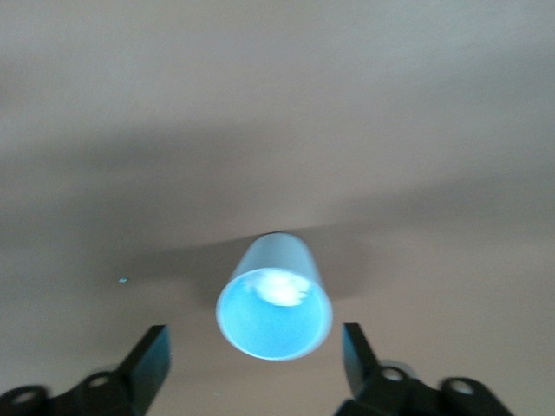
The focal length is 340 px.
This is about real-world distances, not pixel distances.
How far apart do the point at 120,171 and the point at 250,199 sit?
0.111 metres

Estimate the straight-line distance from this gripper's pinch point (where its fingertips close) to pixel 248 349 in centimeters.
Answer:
8.4

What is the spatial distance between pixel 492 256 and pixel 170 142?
0.291m

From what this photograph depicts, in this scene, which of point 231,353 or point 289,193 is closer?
point 289,193

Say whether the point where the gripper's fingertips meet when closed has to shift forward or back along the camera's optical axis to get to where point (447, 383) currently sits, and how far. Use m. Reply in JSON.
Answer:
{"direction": "back", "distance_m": 0.062}

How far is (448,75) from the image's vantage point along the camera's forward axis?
0.794 feet

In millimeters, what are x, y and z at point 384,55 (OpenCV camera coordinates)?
(75, -110, 240)

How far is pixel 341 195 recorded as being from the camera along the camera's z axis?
27.9cm

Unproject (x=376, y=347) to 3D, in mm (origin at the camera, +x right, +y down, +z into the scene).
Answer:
(96, 137, 332)

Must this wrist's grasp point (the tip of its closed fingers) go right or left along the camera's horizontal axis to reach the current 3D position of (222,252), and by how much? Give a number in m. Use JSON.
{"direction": "left", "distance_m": 0.041}

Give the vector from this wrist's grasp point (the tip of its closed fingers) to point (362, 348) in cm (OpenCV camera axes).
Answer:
(4.2, -0.7, -3.8)

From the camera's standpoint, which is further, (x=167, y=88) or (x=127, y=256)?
(x=127, y=256)

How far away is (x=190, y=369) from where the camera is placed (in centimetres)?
35.3

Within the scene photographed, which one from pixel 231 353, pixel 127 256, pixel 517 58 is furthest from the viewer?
pixel 231 353

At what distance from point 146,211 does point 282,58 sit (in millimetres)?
169

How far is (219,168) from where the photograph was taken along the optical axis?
0.901ft

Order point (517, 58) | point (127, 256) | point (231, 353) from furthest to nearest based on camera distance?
point (231, 353) > point (127, 256) > point (517, 58)

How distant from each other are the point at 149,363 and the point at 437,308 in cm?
27.4

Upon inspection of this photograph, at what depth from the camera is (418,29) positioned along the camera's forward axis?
233 mm

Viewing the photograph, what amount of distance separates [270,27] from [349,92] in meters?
0.073

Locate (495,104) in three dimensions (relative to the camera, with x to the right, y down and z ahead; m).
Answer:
(0.160, -0.078, 0.247)

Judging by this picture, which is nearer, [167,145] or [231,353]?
[167,145]

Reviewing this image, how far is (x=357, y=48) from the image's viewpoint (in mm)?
239

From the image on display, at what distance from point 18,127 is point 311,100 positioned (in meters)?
0.239

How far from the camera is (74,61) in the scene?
25.2 cm

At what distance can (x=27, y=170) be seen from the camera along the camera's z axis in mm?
283

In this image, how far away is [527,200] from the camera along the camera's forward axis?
0.272 meters
